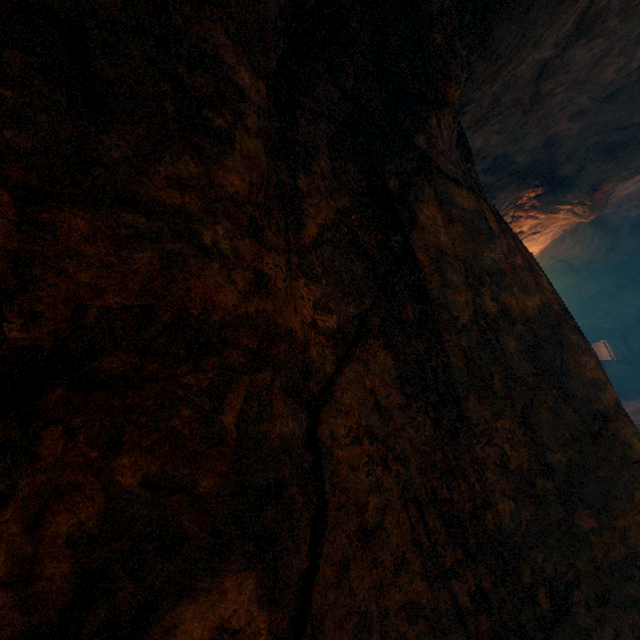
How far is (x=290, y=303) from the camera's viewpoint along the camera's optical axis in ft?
5.54

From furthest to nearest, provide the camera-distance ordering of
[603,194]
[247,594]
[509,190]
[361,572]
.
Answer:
1. [603,194]
2. [509,190]
3. [361,572]
4. [247,594]

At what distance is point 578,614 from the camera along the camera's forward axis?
2.30 m

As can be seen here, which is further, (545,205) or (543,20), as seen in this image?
(545,205)

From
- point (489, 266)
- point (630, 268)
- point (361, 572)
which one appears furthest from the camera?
point (630, 268)

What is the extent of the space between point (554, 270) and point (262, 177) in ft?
53.0

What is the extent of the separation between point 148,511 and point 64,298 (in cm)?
58

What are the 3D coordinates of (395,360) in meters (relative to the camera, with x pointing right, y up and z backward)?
(0.39, -0.21, -2.24)

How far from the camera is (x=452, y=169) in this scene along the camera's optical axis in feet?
10.0

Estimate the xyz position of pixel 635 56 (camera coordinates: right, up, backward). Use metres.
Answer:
(4.15, 3.49, -5.67)

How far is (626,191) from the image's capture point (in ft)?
37.2

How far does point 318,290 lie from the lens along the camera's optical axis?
194cm

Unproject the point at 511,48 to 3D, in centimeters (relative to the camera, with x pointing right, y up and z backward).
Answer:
(159, 227, -355)

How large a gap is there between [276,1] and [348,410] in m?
1.86

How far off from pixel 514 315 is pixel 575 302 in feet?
75.7

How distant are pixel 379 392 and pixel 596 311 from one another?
24914 mm

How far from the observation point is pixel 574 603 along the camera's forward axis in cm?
231

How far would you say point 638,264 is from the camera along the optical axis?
20.9m

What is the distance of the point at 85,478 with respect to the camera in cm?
101

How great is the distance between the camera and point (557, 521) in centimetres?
250

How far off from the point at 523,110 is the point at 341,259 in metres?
5.38

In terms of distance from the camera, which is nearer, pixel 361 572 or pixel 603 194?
pixel 361 572

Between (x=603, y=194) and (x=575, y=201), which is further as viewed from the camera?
(x=603, y=194)
